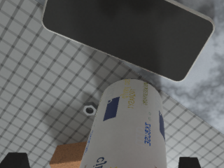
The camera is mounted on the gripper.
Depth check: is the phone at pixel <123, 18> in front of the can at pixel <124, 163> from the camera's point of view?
No.
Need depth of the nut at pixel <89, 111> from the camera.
Roughly 283 mm.
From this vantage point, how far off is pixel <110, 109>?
Roughly 216 mm.
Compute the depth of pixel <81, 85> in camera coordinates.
Roughly 271 mm.
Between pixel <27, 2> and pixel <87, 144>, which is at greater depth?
Pixel <27, 2>.
